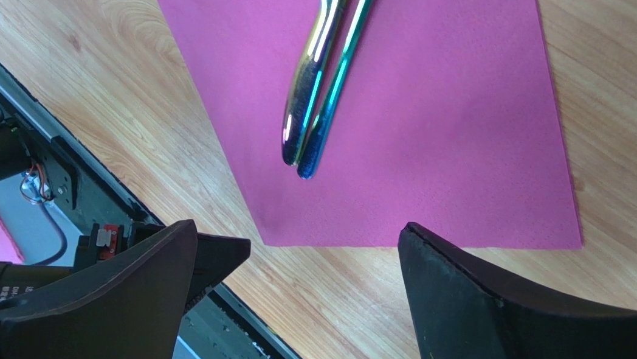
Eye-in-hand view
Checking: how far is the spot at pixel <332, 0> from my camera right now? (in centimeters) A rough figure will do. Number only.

18

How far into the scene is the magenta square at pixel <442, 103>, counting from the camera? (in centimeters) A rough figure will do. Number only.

18

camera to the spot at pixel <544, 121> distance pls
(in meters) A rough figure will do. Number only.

0.16

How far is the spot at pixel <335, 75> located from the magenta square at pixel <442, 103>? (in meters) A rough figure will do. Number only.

0.05

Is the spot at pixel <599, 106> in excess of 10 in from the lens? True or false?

false

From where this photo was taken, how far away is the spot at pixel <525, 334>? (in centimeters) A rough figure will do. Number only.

7

